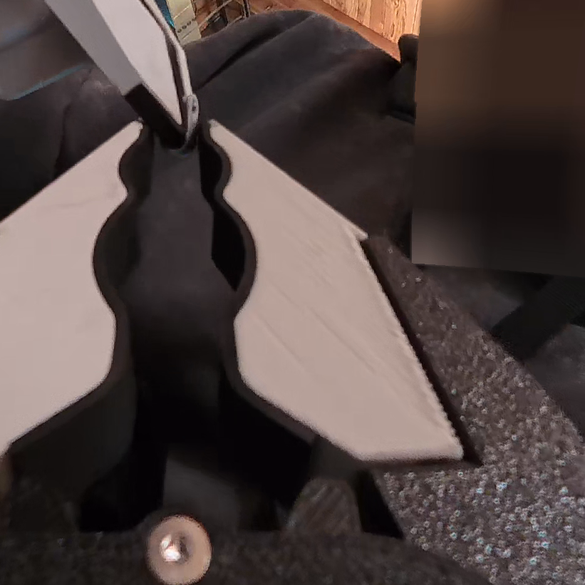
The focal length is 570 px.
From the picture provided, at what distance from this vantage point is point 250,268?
9.6 cm

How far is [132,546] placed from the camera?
5.5 cm

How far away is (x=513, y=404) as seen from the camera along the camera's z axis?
0.259ft

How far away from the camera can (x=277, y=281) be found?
8.9 cm

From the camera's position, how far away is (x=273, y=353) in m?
0.08

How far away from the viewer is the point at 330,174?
1.006 ft

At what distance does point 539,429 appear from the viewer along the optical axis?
0.08 m

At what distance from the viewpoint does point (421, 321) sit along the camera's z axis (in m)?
0.09
